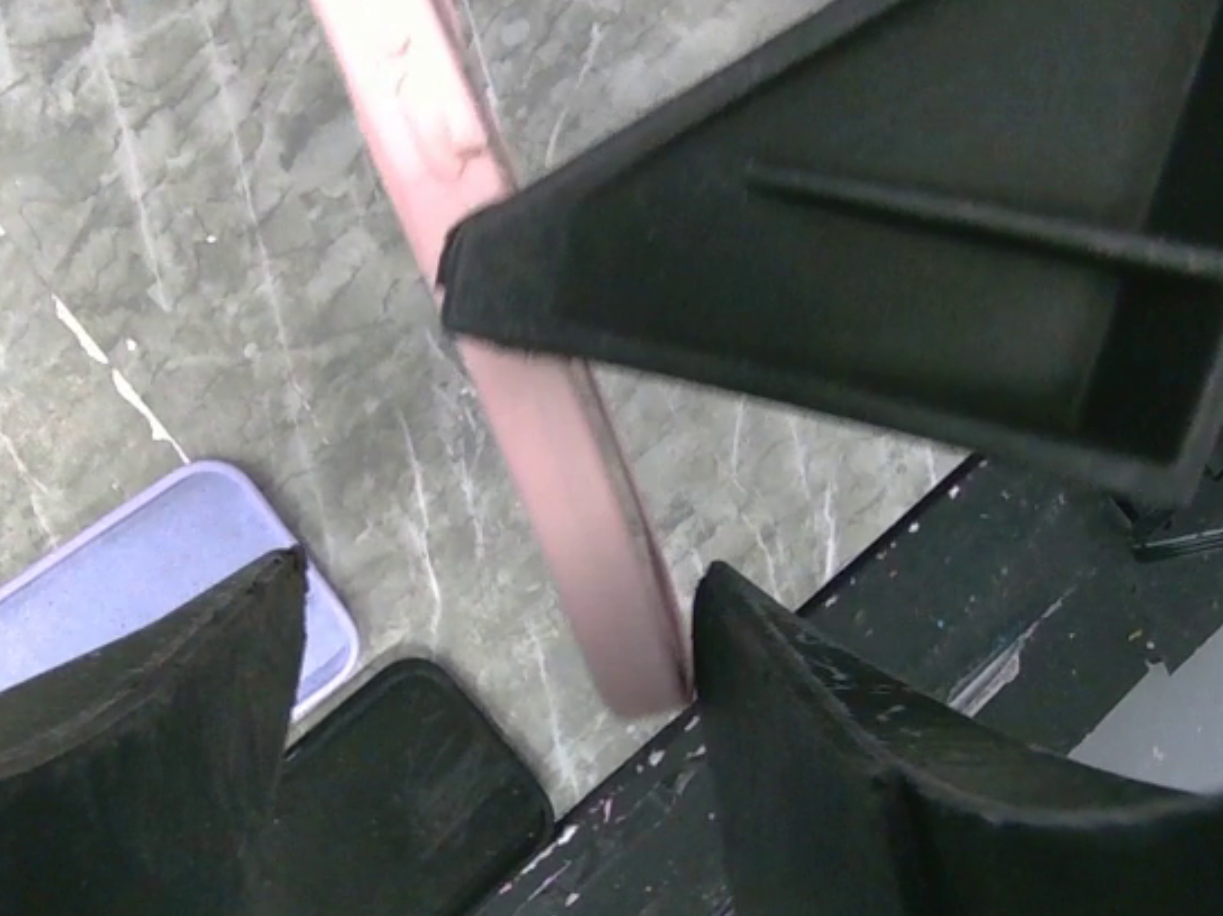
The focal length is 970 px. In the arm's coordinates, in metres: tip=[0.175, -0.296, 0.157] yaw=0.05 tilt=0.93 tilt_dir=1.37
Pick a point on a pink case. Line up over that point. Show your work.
Pink case: pixel (544, 423)
Going straight down, the gripper lands at: (498, 575)
Offset right in the image ≈ -0.004 m
Offset up in the image ≈ 0.022 m
Image right, in the arm's axes = (cos(yaw), sin(yaw)) = (cos(0.05), sin(0.05)) = (0.999, 0.050)
Image up, in the arm's axes = (-sin(yaw), cos(yaw)) = (-0.050, 0.999)
Move = offset right · image right + offset up · image up = -0.004 · (0.999, 0.050) + 0.022 · (-0.050, 0.999) = (-0.005, 0.022) m
New position = tip + move = (0.175, -0.296) + (-0.005, 0.022) = (0.170, -0.274) m
Distance to move = √((-0.005)² + 0.022²) = 0.023 m
Lined up before moving (within 0.02 m)? 0.023 ≥ 0.02, so no
